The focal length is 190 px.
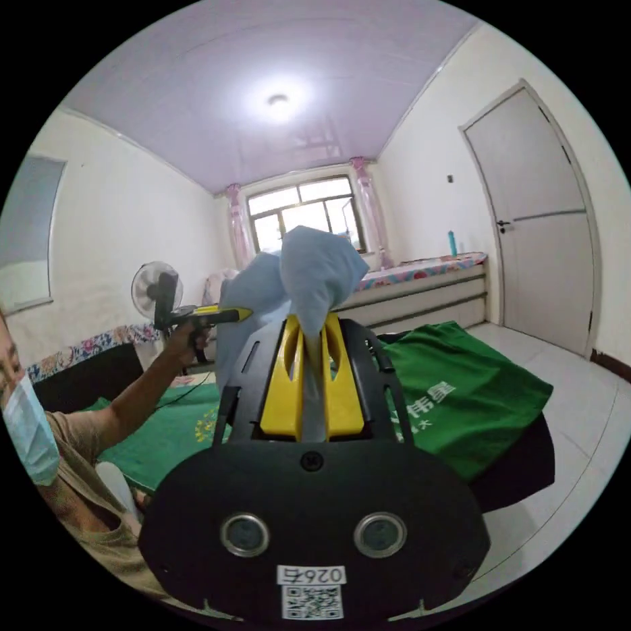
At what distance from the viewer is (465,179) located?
1.406 m

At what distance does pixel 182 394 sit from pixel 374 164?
4823 mm

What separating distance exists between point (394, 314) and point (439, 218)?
1686 millimetres

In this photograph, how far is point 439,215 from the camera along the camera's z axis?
2126 millimetres

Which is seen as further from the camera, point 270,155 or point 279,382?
point 270,155

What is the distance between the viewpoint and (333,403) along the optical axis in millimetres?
67

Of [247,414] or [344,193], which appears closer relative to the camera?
[247,414]

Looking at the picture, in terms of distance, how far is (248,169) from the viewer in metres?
2.869

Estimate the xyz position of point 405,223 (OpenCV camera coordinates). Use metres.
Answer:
(1.651, -1.700, 3.017)

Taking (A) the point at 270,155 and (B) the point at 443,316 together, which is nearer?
(B) the point at 443,316

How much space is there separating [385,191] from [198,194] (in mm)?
3717

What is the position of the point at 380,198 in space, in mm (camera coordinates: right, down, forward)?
(1320, -2401, 3348)

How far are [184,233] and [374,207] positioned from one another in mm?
3501

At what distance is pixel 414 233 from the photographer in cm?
287.7

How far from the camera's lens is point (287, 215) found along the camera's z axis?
3676 mm

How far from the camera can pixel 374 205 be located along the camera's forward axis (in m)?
3.339

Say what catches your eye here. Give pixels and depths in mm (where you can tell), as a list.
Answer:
- pants (320, 266)
- green printed cloth (458, 394)
- fan (149, 286)
- green-covered bed (168, 421): 771 mm

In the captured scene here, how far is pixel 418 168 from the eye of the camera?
212.0 cm
